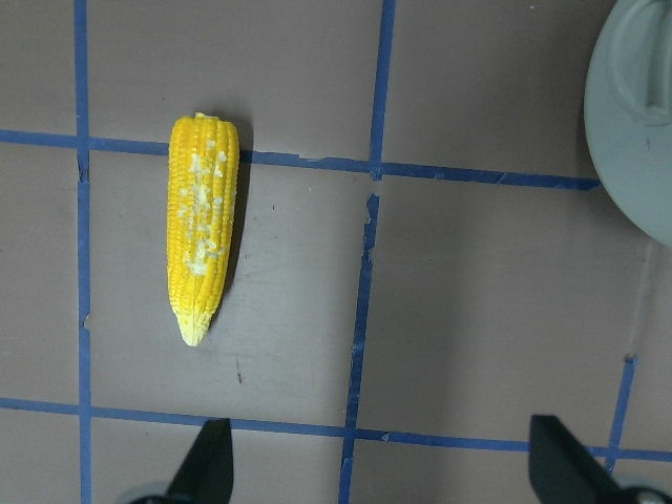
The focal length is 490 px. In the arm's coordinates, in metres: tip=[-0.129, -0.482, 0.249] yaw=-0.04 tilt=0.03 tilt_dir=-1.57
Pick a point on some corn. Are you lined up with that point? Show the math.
Corn: pixel (206, 227)
Going straight down, the gripper lands at: (355, 279)
Gap right in the picture ≈ -0.111 m
Gap up in the picture ≈ 0.050 m
Picture right, in the arm's axes = (cos(yaw), sin(yaw)) = (cos(-0.04), sin(-0.04)) = (0.999, -0.040)
Picture up, in the arm's axes = (-sin(yaw), cos(yaw)) = (0.040, 0.999)
Move = gap right × picture right + gap up × picture up = -0.111 × (0.999, -0.040) + 0.050 × (0.040, 0.999) = (-0.109, 0.054) m
New position = tip + move = (-0.129, -0.482) + (-0.109, 0.054) = (-0.238, -0.428) m
Distance to move = √((-0.109)² + 0.054²) = 0.122 m
Lined up (within 0.02 m)? 0.122 ≥ 0.02, so no
